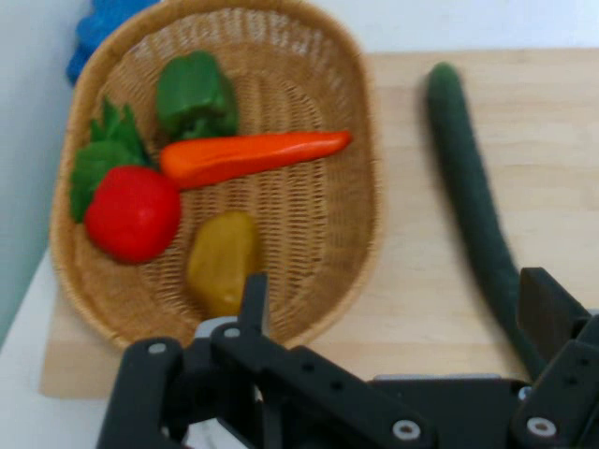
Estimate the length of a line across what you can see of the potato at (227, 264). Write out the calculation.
Real span ≈ 6.4 cm
Edges: (187, 264), (264, 264)
Span in pixels = 264 - 187 = 77 px
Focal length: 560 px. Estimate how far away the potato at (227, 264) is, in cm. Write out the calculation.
Distance = focal length × real span / span in pixels = 560 × 6.4 / 77 = 46.5 cm
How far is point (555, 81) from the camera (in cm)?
57.7
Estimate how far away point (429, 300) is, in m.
0.481
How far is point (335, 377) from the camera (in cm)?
11.0
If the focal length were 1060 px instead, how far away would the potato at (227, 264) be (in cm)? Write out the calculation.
Distance = focal length × real span / span in pixels = 1060 × 6.4 / 77 = 88.1 cm
